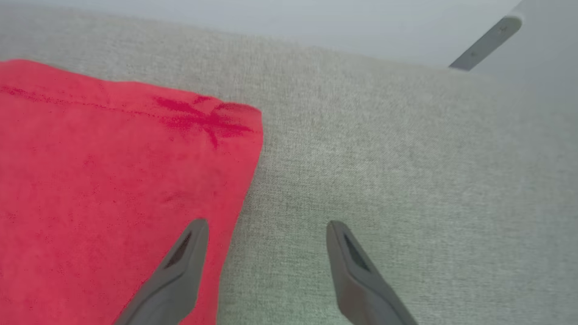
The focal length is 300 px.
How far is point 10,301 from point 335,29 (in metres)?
0.392

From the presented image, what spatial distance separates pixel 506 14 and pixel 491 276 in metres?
0.338

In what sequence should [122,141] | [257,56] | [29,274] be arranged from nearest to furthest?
[29,274], [122,141], [257,56]

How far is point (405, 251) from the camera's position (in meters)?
0.152

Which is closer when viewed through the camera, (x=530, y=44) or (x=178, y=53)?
(x=178, y=53)

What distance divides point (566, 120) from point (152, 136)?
26.9 cm

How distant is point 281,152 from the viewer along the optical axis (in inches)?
6.27

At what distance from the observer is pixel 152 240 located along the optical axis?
0.125 metres

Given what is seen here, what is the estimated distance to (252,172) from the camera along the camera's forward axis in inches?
5.87

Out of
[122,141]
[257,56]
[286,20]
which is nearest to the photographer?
[122,141]

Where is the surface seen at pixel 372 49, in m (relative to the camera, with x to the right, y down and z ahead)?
(0.106, -0.144, 0.415)

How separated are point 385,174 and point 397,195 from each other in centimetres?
1.3

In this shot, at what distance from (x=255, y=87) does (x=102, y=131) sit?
83mm

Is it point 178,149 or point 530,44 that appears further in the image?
point 530,44

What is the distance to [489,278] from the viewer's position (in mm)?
157

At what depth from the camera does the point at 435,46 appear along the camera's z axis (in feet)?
1.345

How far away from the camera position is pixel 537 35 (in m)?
0.415

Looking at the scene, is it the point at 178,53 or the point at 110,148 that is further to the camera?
the point at 178,53

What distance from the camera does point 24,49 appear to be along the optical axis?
153mm

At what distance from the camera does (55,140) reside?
0.437 feet

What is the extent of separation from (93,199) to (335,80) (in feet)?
0.475

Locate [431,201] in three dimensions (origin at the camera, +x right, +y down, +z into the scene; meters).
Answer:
(0.077, 0.021, 0.167)

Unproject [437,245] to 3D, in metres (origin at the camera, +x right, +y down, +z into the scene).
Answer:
(0.077, 0.043, 0.158)
